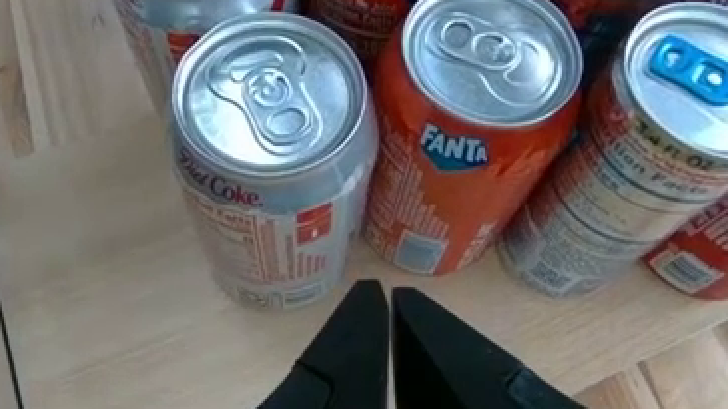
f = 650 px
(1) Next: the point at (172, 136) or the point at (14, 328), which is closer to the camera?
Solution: The point at (172, 136).
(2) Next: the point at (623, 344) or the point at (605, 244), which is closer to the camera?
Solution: The point at (605, 244).
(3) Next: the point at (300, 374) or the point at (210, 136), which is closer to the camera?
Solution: The point at (300, 374).
